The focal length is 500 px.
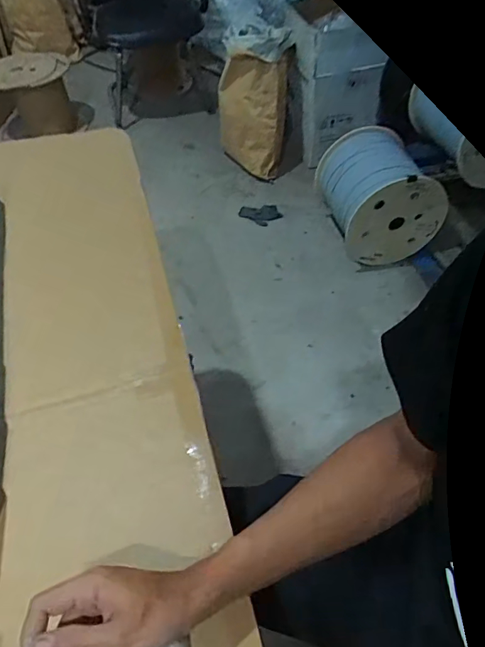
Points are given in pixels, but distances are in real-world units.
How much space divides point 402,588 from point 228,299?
123.3 centimetres

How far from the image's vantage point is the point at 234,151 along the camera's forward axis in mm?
2164

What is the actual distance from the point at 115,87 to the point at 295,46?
1018 mm

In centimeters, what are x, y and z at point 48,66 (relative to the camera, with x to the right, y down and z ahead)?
(-80.5, -106.6, 208.5)

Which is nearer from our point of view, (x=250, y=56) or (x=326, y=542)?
(x=326, y=542)

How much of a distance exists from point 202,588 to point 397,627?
19.3 centimetres

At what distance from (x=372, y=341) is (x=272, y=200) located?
2.521ft

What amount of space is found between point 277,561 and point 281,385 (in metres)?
1.02

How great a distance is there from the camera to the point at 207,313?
1.59m

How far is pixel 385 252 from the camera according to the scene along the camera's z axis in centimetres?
172.0

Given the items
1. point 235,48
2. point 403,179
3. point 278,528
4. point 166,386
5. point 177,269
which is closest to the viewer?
point 278,528

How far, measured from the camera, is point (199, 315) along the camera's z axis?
1578mm

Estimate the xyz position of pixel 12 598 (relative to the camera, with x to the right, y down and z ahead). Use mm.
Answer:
(-215, 258, 471)

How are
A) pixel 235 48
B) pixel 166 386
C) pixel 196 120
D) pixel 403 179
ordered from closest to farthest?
1. pixel 166 386
2. pixel 403 179
3. pixel 235 48
4. pixel 196 120

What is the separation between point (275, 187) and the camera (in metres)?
2.11

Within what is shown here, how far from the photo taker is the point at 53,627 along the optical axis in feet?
1.26

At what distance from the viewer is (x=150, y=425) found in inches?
23.50

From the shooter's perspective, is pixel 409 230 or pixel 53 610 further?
pixel 409 230

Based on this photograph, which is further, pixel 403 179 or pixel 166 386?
pixel 403 179

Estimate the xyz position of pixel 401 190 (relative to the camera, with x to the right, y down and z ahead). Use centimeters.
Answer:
(48.8, -40.7, 154.0)

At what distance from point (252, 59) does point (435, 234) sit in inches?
37.43

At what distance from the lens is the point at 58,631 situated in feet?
1.23

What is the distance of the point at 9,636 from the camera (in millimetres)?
449
